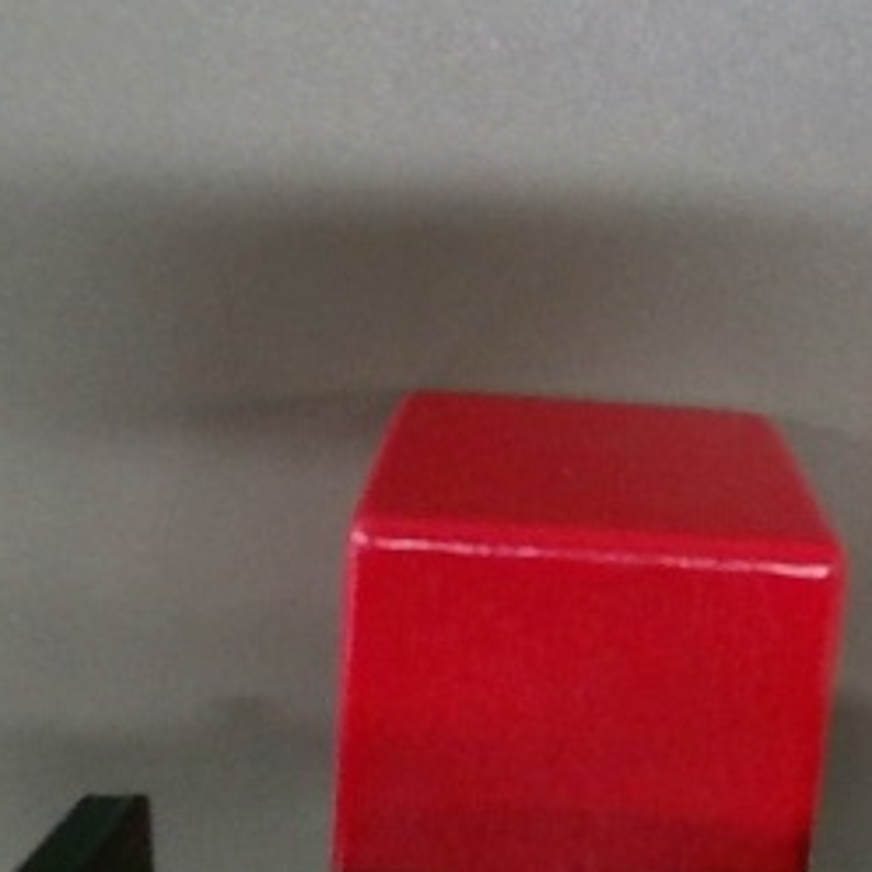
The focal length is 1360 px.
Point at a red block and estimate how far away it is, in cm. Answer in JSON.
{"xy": [593, 586], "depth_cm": 12.1}
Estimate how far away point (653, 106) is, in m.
0.161
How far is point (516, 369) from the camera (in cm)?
16.6
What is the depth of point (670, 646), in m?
0.123
